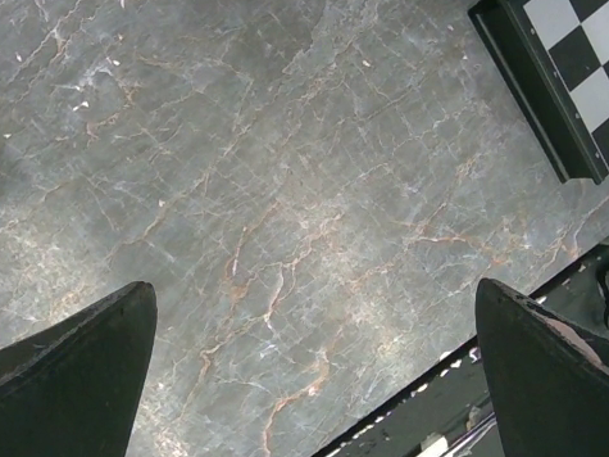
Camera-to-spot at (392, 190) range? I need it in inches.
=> 15.8 in
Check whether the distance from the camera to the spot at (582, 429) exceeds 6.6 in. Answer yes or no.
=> no
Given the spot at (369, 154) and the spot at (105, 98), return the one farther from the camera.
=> the spot at (369, 154)
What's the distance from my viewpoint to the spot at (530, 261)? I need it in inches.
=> 17.4 in
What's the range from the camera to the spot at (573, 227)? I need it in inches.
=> 17.8 in
